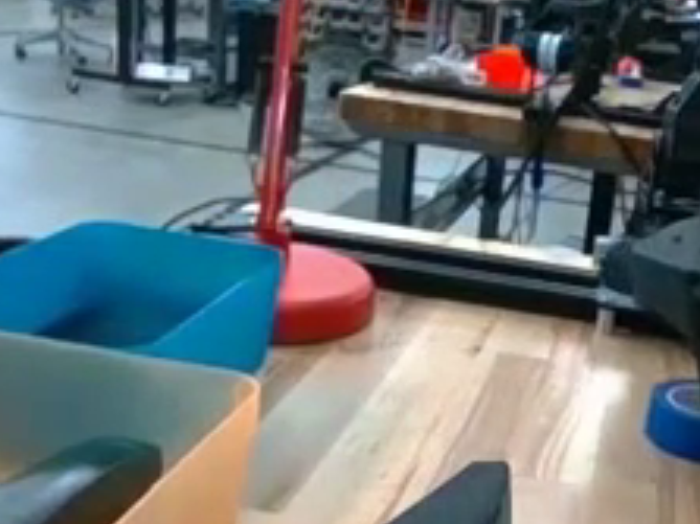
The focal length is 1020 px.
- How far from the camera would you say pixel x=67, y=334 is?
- It's about 65.8 cm away.
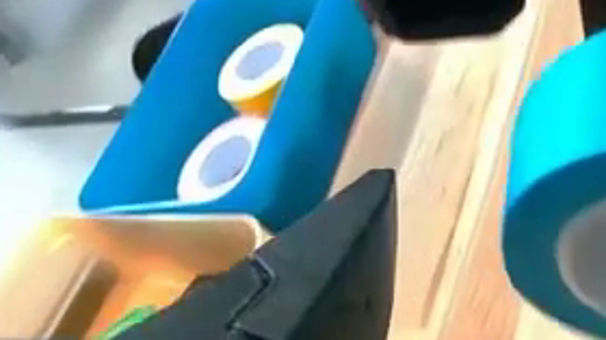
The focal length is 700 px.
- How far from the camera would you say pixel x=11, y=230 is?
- It's about 239.4 cm away.
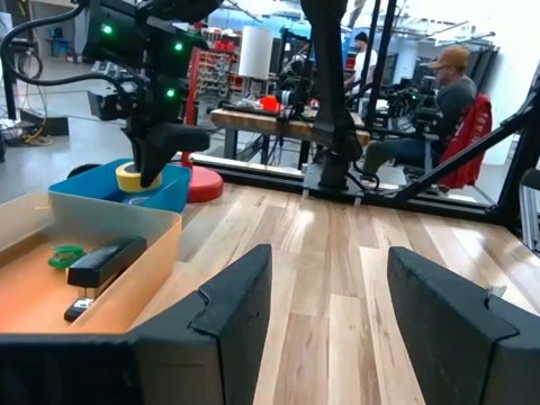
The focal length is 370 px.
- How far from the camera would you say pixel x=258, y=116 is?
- It's about 182.5 cm away.
